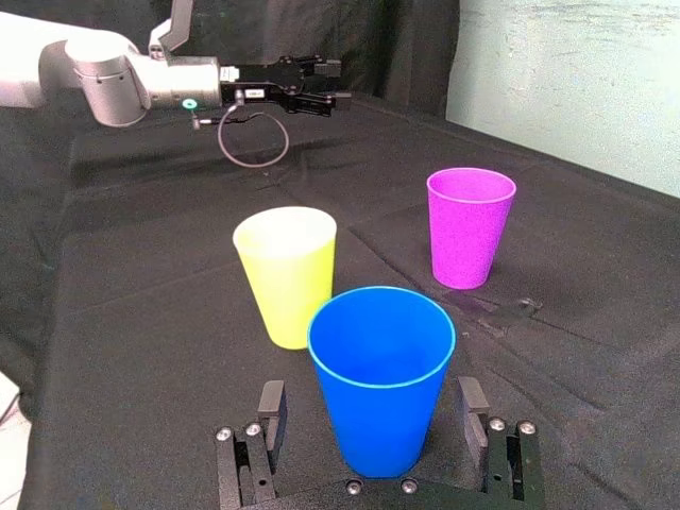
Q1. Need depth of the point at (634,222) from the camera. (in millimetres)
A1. About 406 millimetres

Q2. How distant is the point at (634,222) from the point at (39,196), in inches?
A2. About 41.5 inches

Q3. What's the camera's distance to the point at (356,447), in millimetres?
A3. About 194 millimetres

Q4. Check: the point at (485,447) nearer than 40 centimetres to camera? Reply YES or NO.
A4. YES

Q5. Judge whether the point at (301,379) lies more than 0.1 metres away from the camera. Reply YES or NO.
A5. YES

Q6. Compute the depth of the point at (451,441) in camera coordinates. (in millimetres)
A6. About 224 millimetres

